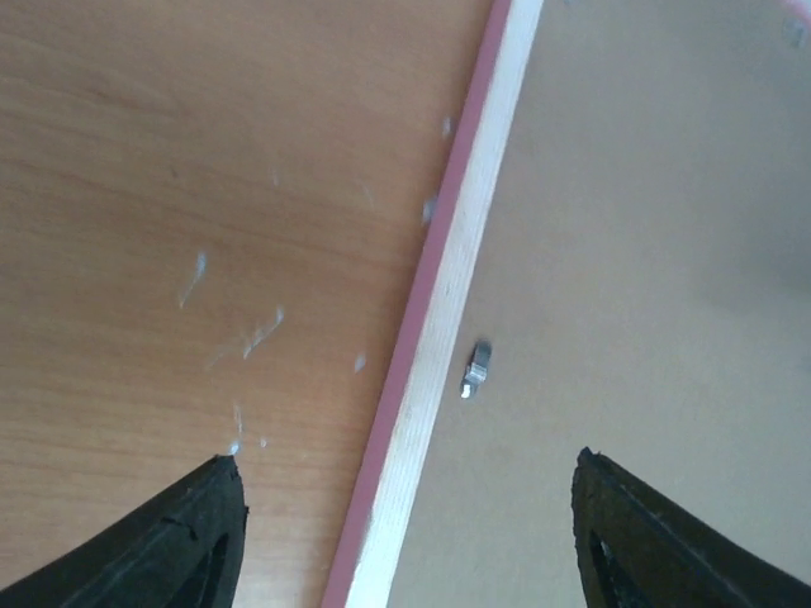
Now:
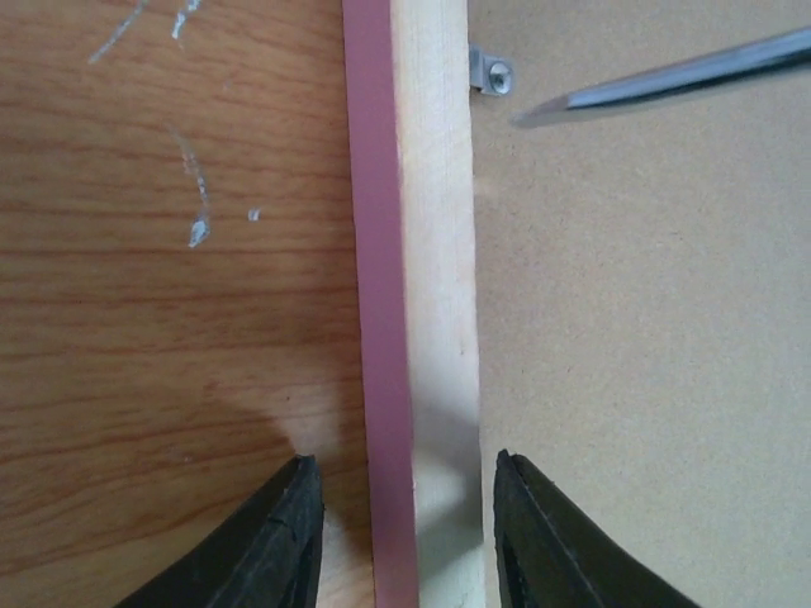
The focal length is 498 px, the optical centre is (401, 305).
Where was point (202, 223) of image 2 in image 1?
[236, 445]
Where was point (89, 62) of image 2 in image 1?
[204, 369]
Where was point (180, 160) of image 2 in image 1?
[233, 414]
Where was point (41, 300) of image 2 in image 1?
[153, 478]
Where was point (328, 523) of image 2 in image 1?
moved
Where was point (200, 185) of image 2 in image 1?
[240, 427]
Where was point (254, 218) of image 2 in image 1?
[263, 445]
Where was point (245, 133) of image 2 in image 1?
[267, 403]
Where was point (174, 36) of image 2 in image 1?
[244, 357]
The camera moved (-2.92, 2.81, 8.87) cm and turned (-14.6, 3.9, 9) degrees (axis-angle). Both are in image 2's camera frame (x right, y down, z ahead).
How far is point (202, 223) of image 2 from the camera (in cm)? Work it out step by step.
Same point in image 1: (236, 445)
Lens distortion: small
Without the rotation = (236, 445) rotated by (14.6, -3.9, -9) degrees = (220, 343)
Disparity in y = 343 − 223 = 120 px
Pixels from centre = 343 − 305 = 38 px
Depth = (focal length × move down − pixels from centre × move ahead) ÷ disparity = (498 × 2.81 − 38 × 8.87) ÷ 120 = (1399.38 − 337.06) ÷ 120 = 1062.32 ÷ 120 = 8.9 cm
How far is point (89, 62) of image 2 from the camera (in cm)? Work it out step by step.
Same point in image 1: (204, 369)
Lens distortion: small
Without the rotation = (204, 369) rotated by (14.6, -3.9, -9) degrees = (168, 275)
Disparity in y = 275 − 62 = 213 px
Pixels from centre = 275 − 305 = -30 px
Depth = (focal length × move down − pixels from centre × move ahead) ÷ disparity = (498 × 2.81 − (-30) × 8.87) ÷ 213 = (1399.38 − (-266.1)) ÷ 213 = 1665.48 ÷ 213 = 7.8 cm
